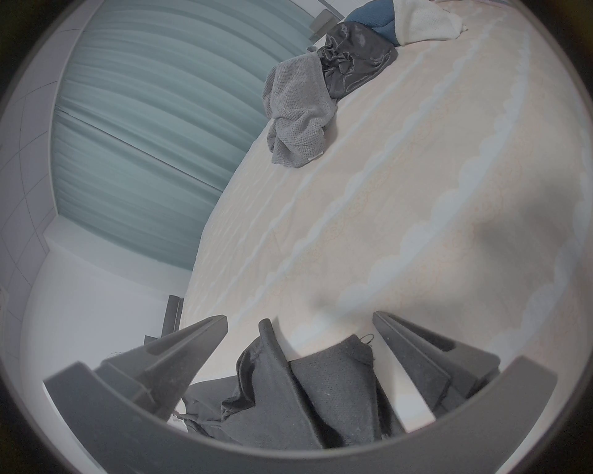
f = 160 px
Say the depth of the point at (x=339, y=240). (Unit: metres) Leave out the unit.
0.133
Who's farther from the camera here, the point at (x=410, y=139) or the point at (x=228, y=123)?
point at (x=228, y=123)
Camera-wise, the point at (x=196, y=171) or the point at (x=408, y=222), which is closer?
point at (x=408, y=222)
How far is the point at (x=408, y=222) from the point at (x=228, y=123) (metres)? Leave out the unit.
1.488
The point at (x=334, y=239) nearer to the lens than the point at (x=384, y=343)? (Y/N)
N
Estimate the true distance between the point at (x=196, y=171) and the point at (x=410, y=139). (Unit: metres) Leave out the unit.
1.660
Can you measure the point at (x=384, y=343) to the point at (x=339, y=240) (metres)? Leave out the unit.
0.084
